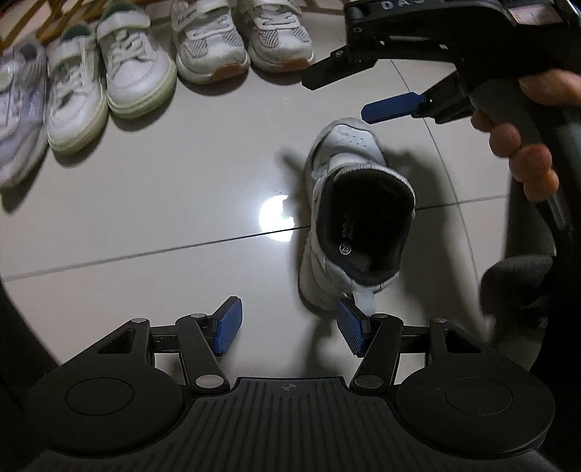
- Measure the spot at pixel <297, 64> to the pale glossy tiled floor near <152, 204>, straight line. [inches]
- Approximately 7.5 inches.
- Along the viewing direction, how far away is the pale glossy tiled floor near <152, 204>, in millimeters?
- Approximately 207 millimeters.
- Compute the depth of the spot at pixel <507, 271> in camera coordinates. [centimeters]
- Approximately 20.4 centimeters.
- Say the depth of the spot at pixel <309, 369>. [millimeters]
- Approximately 195 millimeters.
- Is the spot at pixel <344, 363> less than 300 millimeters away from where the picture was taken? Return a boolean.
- True
